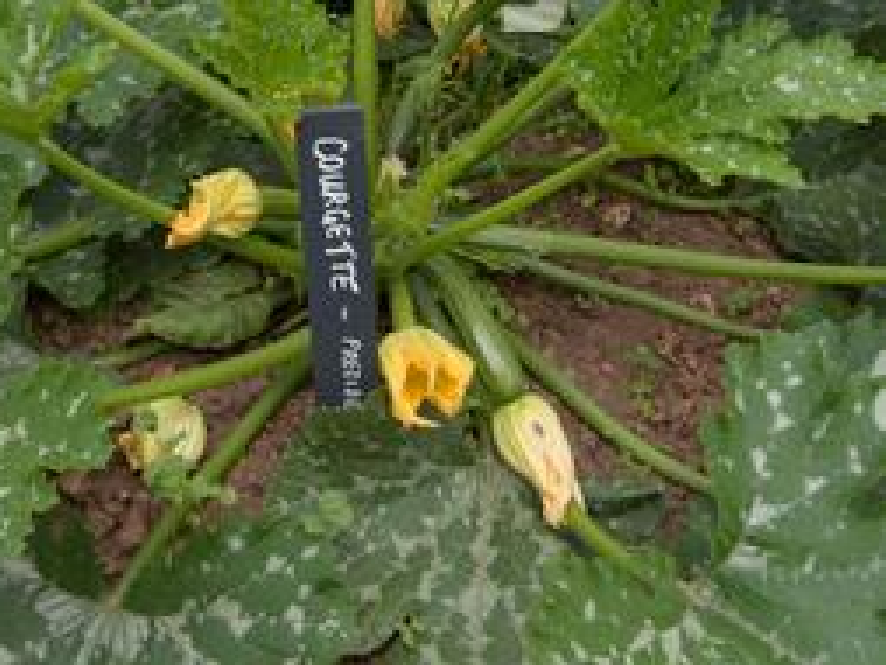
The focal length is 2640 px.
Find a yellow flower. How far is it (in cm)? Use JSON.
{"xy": [537, 453], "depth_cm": 161.3}
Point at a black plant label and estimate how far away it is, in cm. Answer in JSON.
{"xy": [337, 253], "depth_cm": 163.5}
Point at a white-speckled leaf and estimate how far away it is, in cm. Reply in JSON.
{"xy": [432, 568], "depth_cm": 160.5}
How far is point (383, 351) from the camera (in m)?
1.640
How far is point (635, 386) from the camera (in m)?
1.822
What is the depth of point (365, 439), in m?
1.662
